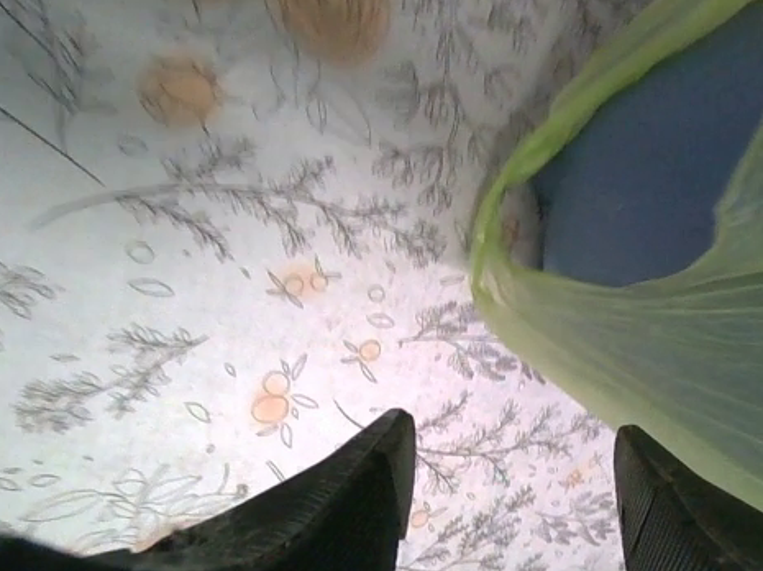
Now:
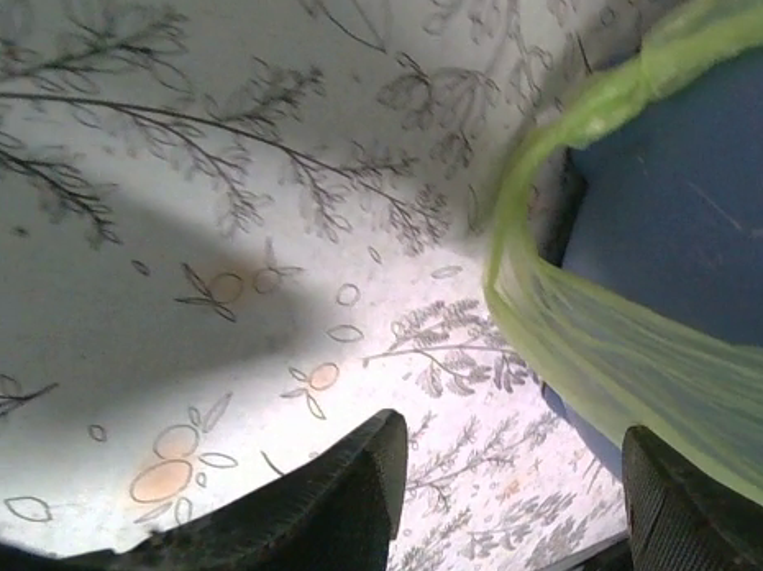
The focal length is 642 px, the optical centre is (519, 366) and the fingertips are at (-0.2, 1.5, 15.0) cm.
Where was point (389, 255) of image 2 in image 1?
[402, 267]
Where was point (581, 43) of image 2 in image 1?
[524, 115]
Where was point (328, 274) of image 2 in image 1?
[360, 279]
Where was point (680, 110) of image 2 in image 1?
[588, 142]
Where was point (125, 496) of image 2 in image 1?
[249, 415]
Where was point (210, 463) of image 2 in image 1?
[299, 402]
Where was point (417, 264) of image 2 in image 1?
[426, 274]
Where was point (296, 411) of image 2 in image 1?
[353, 373]
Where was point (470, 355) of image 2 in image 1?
[491, 346]
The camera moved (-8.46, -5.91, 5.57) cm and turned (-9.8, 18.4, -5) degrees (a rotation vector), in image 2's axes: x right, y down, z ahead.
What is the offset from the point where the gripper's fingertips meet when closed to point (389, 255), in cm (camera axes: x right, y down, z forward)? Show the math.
In image 1: (402, 267)
Lens distortion: small
With the camera's turn undone = (402, 267) rotated by (9.8, -18.4, 5) degrees = (172, 108)
Shift in x = 172 - 389 = -217 px
Pixels from centre = 172 - 519 = -347 px
Depth = (focal length * move right - pixels from centre * move ahead) / shift = (642 * (-8.46) - (-347) * 5.57) / (-217) = (-5431.32 - (-1932.79)) / (-217) = -3498.53 / (-217) = 16.1 cm
Right of the camera = (x - centre x) * depth / focal length = (389 - 519) * 16.1 / 642 = -3.3 cm
Down from the camera = (y - centre y) * depth / focal length = (255 - 366) * 16.1 / 642 = -2.8 cm
Offset = (right, down, depth) - fingertips = (-3.3, -2.8, 16.1) - (-0.2, 1.5, 15.0) = (-3.1, -4.3, 1.1) cm
Is that point where the fingertips would close? no
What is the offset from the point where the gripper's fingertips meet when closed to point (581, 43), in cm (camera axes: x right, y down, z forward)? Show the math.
In image 1: (524, 115)
Lens distortion: small
With the camera's turn undone = (524, 115) rotated by (9.8, -18.4, 5) degrees = (332, -47)
Shift in x = 332 - 581 = -249 px
Pixels from centre = 332 - 519 = -187 px
Depth = (focal length * move right - pixels from centre * move ahead) / shift = (642 * (-8.46) - (-187) * 5.57) / (-249) = (-5431.32 - (-1041.59)) / (-249) = -4389.73 / (-249) = 17.6 cm
Right of the camera = (x - centre x) * depth / focal length = (581 - 519) * 17.6 / 642 = 1.7 cm
Down from the camera = (y - centre y) * depth / focal length = (43 - 366) * 17.6 / 642 = -8.9 cm
Offset = (right, down, depth) - fingertips = (1.7, -8.9, 17.6) - (-0.2, 1.5, 15.0) = (1.9, -10.4, 2.6) cm
Is that point where the fingertips would close? no
